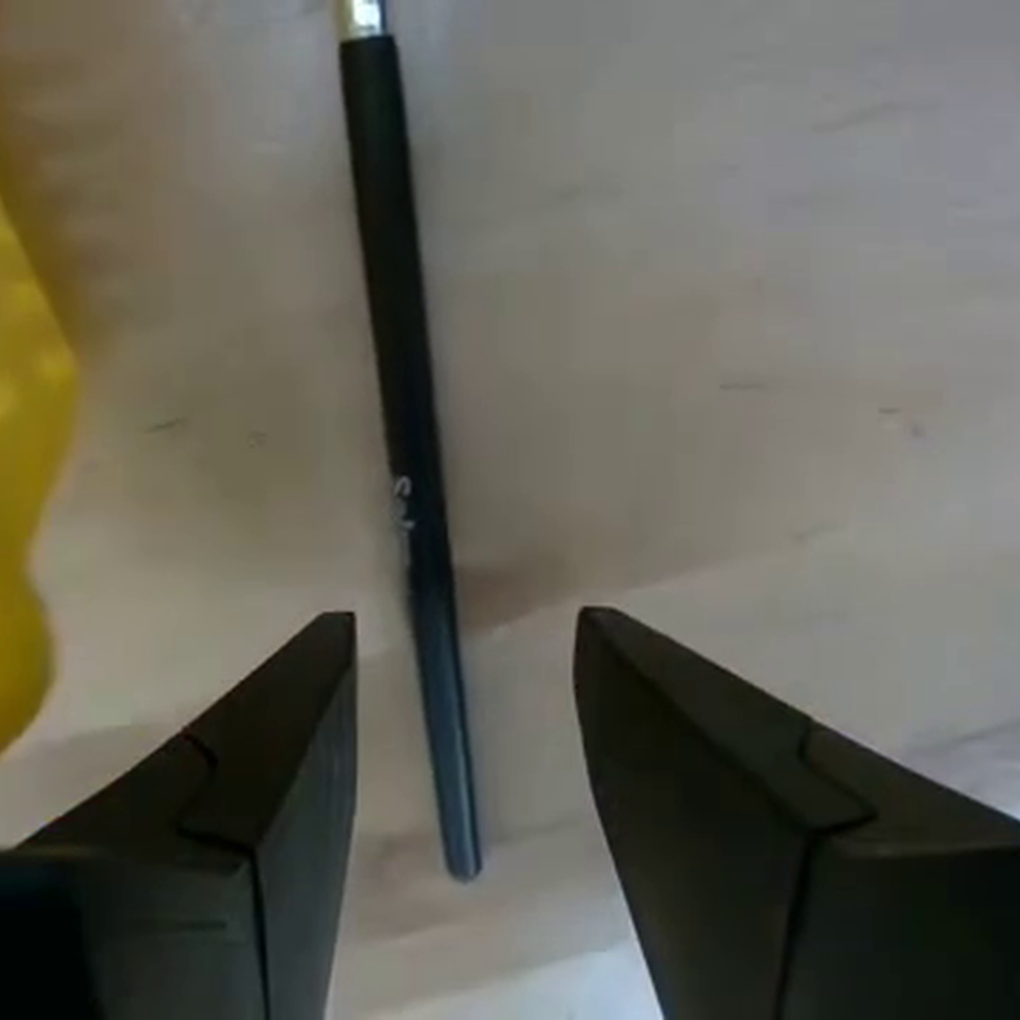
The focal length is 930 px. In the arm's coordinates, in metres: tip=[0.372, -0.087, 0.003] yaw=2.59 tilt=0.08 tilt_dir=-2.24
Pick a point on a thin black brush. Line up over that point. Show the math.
Thin black brush: pixel (409, 451)
Where the gripper would land: (473, 603)
Offset right in the image ≈ -0.009 m
Offset up in the image ≈ 0.022 m
Image right, in the arm's axes = (cos(yaw), sin(yaw)) = (cos(2.59), sin(2.59)) = (-0.852, 0.524)
Image up, in the arm's axes = (-sin(yaw), cos(yaw)) = (-0.524, -0.852)
Move = offset right × image right + offset up × image up = -0.009 × (-0.852, 0.524) + 0.022 × (-0.524, -0.852) = (-0.004, -0.023) m
Goal = tip + move = (0.372, -0.087) + (-0.004, -0.023) = (0.368, -0.110) m
Distance to move = √((-0.004)² + (-0.023)²) = 0.023 m
Lined up before the move (within 0.02 m)? 0.023 ≥ 0.02, so no
